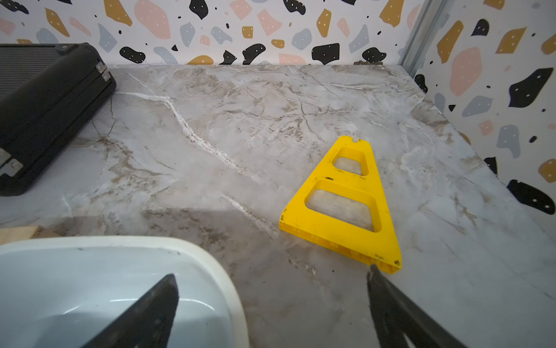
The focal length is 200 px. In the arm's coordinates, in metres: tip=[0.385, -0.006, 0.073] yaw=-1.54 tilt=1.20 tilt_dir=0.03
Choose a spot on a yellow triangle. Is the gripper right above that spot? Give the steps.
Yellow triangle: at (369, 247)
Spot straight below the gripper: (275, 308)
Error right in the image ≈ 0.072 m
Error up in the image ≈ 0.036 m
Image right, in the arm's axes = (cos(yaw), sin(yaw)) = (cos(-1.54), sin(-1.54)) = (0.031, -1.000)
Image up, in the arm's axes = (-sin(yaw), cos(yaw)) = (1.000, 0.031)
Move = error right × image right + error up × image up = 0.072 × (0.031, -1.000) + 0.036 × (1.000, 0.031) = (0.038, -0.071) m
New position = tip + move = (0.385, -0.006) + (0.038, -0.071) = (0.423, -0.077) m
Distance to move = √(0.038² + (-0.071)²) = 0.081 m
Lined up (within 0.02 m)? 0.081 ≥ 0.02, so no
